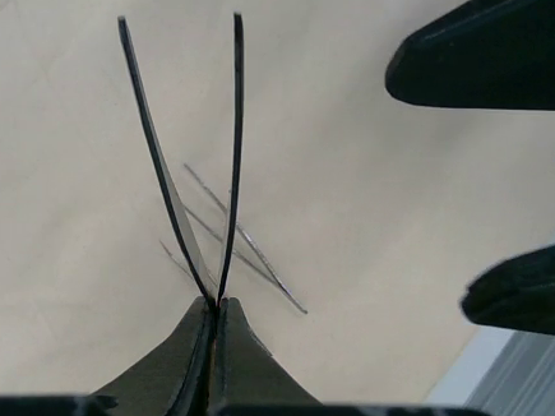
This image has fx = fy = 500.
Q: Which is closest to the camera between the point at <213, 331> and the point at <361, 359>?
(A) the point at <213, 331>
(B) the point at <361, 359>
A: A
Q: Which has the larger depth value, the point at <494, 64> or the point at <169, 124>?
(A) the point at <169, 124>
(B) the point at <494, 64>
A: A
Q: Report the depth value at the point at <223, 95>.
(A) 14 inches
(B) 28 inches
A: A
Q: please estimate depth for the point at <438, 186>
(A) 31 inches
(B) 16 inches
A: B
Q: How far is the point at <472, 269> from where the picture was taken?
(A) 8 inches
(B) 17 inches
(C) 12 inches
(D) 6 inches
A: B
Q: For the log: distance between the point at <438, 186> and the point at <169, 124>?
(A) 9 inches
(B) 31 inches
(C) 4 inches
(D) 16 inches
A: A
